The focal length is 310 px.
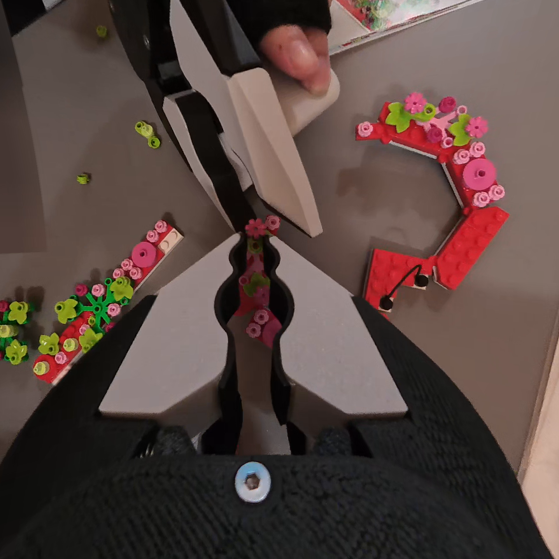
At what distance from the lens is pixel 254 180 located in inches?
4.77

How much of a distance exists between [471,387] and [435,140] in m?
0.13

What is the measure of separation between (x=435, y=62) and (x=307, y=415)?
0.697ft

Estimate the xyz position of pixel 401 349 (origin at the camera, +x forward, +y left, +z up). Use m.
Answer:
(0.082, -0.030, -0.017)

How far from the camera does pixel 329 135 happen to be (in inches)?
7.49

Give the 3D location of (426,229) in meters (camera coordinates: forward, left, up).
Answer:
(0.184, -0.083, 0.029)

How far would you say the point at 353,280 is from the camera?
0.19 m

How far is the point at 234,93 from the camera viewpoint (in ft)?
0.35

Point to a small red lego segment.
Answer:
(257, 289)

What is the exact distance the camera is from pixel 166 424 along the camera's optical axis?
6.3 cm

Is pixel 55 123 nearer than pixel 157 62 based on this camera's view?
No

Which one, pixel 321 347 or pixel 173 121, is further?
pixel 173 121

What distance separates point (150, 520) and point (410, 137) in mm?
187

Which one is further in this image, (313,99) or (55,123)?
(55,123)

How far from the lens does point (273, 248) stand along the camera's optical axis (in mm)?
120

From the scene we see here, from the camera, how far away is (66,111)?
0.21 m

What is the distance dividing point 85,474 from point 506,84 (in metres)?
0.25

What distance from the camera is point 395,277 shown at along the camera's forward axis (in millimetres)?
173
